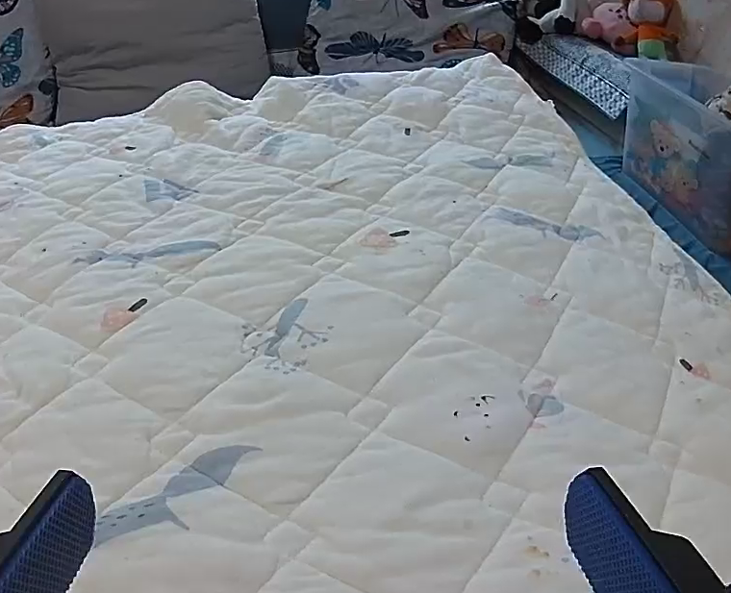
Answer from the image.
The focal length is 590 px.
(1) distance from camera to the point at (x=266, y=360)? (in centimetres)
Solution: approximately 30.5 centimeters
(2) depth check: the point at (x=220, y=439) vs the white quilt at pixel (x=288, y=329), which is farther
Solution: the white quilt at pixel (x=288, y=329)
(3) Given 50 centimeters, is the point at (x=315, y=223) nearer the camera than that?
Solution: yes
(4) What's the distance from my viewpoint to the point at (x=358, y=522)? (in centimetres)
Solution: approximately 23.3 centimeters
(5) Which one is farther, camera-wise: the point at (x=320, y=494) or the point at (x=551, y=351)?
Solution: the point at (x=551, y=351)
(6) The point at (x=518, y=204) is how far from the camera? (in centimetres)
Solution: approximately 44.7 centimeters
